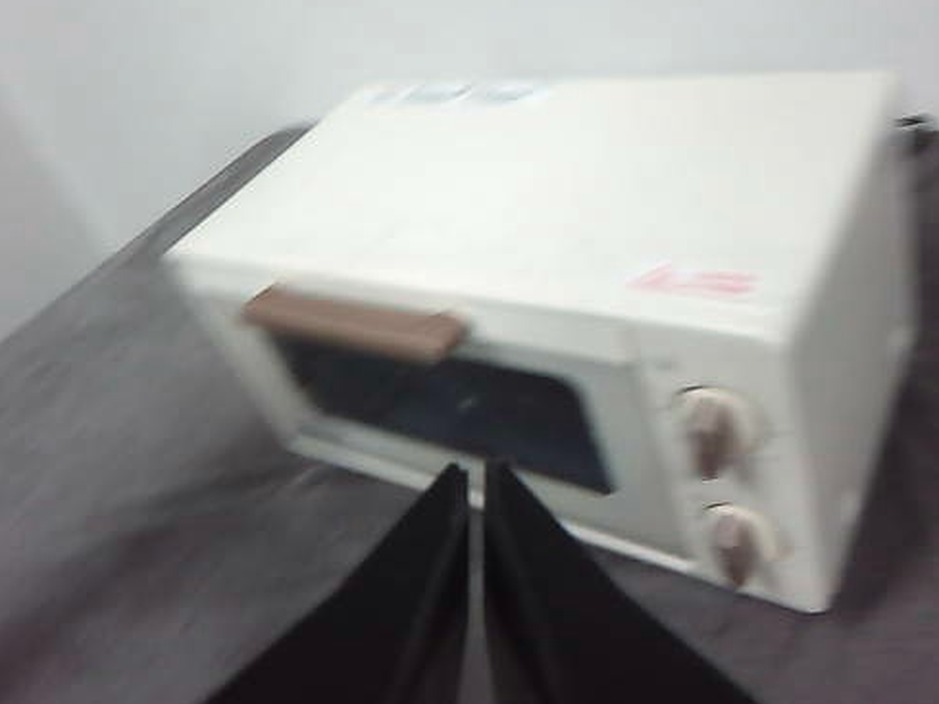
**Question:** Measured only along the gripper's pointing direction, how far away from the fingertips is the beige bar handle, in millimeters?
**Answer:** 261 mm

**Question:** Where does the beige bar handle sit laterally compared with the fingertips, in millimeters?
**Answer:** left by 32 mm

